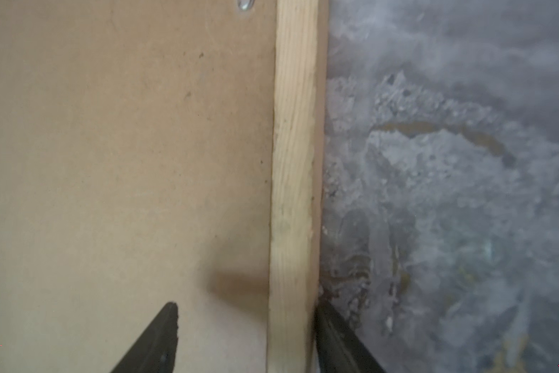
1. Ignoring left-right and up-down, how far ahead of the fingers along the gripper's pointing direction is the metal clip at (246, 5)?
Approx. 5.5 cm
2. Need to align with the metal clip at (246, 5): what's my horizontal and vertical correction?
0.2 cm to the right, 10.3 cm up
